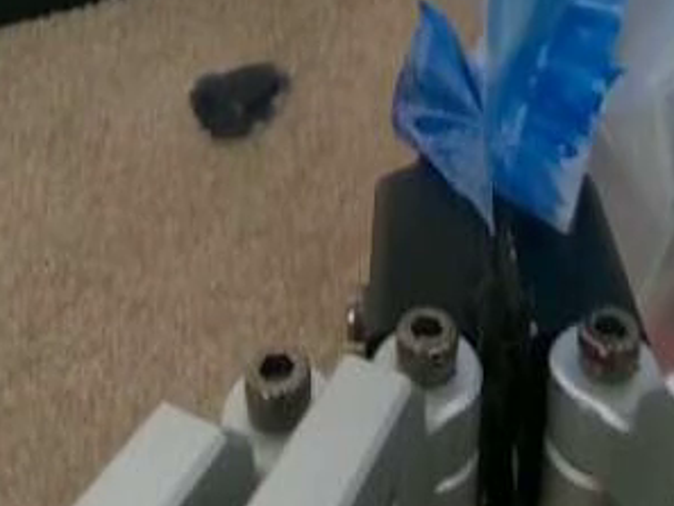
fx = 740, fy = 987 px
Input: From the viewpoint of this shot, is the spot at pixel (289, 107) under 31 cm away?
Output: nope
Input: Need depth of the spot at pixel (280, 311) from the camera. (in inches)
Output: I'd estimate 15.6 in.
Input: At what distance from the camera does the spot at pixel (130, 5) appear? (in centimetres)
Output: About 51.7 cm from the camera.
